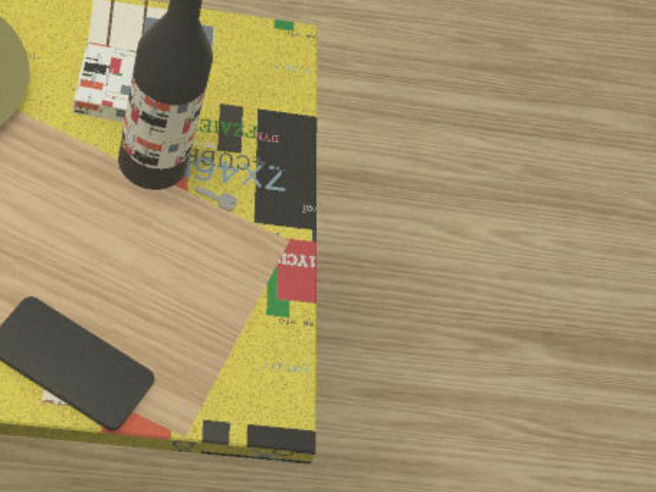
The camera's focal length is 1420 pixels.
Distance from camera: which is greater, the box at column 104, row 82 or pixel column 544, row 69? -> pixel column 544, row 69
Depth reading at the phone at column 71, row 363 (feet)? Leave out the unit. -> 4.6
Estimate depth: pixel column 148, row 110. I need it in feet. Leave out the unit. -> 4.7
What distance separates the bottle at column 167, row 88 from the camera (feet)? Leave out the unit. -> 4.5
Measure how far the phone at column 71, row 363 and the bottle at column 167, row 88 are from each other. I need it in feet. Leave out the unit. -> 0.9
Can you tell how far pixel column 58, row 373 is from the camera (feet)? Leave out the unit. -> 4.5
